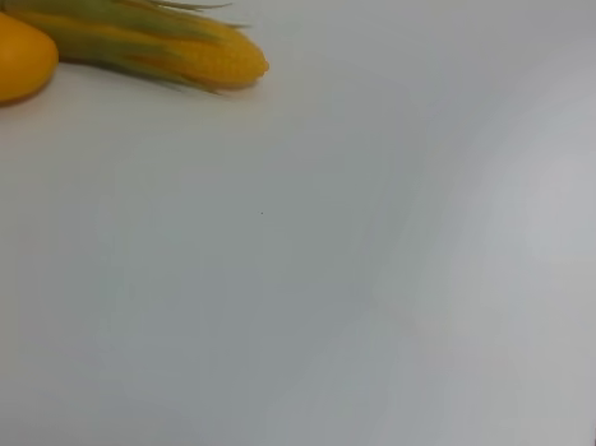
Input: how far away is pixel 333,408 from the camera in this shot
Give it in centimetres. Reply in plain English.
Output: It's about 36.4 cm away.
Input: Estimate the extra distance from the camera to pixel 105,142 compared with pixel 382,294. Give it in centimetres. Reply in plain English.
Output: It's 6.8 cm deeper.
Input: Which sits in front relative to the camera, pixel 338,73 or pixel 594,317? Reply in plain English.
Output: Pixel 594,317, I think.
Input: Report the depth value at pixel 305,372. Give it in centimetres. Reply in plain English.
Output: Estimated at 37.6 cm.
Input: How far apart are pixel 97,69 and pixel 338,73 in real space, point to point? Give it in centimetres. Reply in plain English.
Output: The distance is about 16.0 cm.
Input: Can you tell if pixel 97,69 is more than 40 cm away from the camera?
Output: Yes
